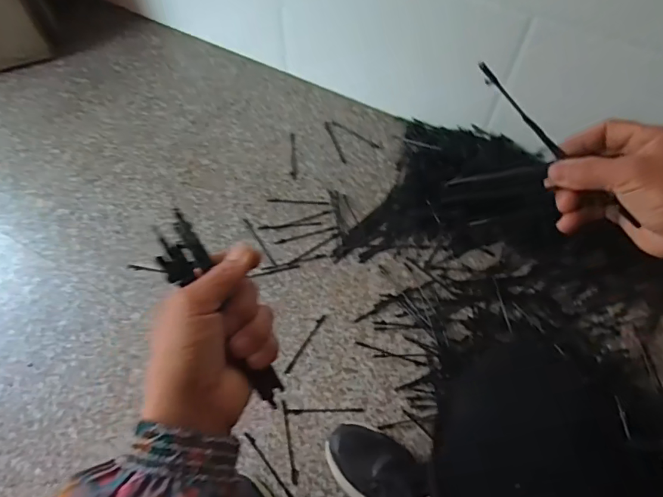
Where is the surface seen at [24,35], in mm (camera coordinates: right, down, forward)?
(-657, -455, 998)

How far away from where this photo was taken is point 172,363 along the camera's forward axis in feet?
0.843

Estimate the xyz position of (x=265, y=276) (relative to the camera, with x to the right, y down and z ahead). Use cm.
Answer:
(-11.5, 4.9, 82.7)

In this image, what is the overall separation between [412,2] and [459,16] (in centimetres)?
9.1

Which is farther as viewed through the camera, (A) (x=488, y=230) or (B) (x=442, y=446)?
(A) (x=488, y=230)

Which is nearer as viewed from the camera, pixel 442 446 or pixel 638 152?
pixel 638 152

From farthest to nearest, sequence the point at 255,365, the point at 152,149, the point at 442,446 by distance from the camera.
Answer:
the point at 152,149 > the point at 442,446 > the point at 255,365

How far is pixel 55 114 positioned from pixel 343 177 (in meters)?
0.629

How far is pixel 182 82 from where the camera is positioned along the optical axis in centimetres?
101.3

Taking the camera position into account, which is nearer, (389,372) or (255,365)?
(255,365)

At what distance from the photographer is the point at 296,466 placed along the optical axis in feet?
2.271

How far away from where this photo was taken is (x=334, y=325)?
79.0 cm

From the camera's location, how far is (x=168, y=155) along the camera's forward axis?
3.116 feet

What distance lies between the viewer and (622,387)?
0.718m

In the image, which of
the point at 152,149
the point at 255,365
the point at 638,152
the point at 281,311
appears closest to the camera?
the point at 255,365

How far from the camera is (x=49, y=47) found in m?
1.045

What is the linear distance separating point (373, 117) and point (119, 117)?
0.533 meters

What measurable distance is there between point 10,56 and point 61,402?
0.761m

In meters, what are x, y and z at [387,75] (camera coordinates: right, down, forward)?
(0.111, -0.346, 0.959)

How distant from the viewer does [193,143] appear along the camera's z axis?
3.181 feet

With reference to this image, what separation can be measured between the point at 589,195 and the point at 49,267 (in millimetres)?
838

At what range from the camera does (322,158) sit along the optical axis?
0.946m

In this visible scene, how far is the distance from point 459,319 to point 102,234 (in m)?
0.653
